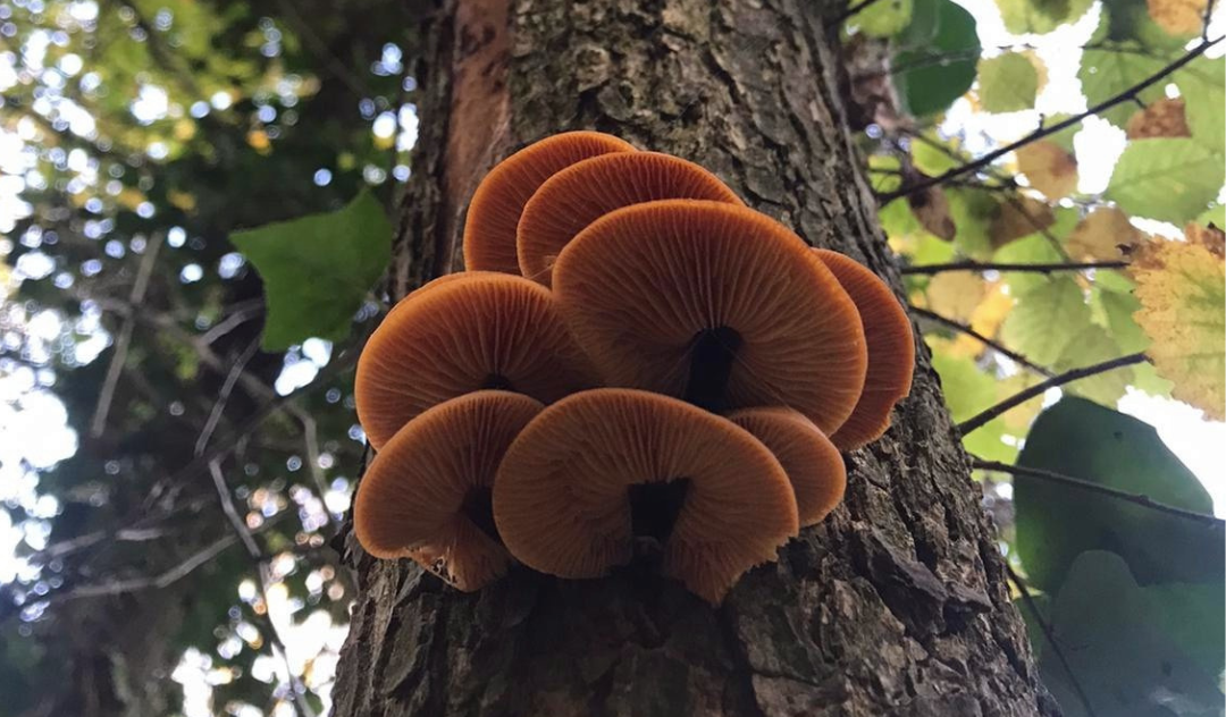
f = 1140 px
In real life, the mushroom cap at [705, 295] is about 0.051m long.
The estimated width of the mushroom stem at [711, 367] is 0.007m.
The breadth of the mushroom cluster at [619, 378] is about 0.087m.
